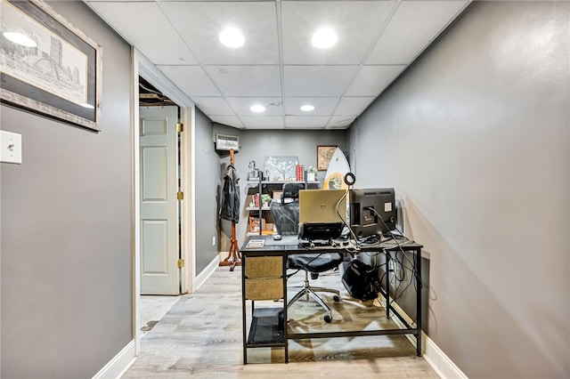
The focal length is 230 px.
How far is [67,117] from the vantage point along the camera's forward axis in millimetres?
1249

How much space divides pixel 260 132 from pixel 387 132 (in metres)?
2.40

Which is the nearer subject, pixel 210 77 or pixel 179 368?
pixel 179 368

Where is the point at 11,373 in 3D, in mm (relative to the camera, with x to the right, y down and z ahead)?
(-1190, 799, 997)

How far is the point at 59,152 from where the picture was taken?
4.01ft

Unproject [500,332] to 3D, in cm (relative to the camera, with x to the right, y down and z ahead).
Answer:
(112, 75, 120)

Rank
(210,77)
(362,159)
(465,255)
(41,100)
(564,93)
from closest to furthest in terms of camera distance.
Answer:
(564,93) < (41,100) < (465,255) < (210,77) < (362,159)

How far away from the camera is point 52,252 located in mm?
1182

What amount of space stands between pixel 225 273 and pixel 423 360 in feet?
9.00

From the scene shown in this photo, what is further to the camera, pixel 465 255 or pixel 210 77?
pixel 210 77

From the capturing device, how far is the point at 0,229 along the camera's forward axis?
3.19 feet

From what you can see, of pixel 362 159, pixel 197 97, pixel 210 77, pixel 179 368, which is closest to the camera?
pixel 179 368

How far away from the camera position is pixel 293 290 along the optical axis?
116 inches

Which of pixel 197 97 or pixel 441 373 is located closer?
pixel 441 373

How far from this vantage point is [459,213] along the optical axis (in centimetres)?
148

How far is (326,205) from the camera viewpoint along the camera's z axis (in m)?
1.91

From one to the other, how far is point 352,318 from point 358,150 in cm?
243

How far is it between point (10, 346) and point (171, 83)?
2251 mm

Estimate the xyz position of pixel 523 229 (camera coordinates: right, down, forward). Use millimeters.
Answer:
(1116, 186, 1074)

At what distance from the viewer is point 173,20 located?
1.48 metres

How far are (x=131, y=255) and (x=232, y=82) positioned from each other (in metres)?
1.83

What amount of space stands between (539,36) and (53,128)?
2.35m

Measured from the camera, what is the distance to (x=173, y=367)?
1699 millimetres
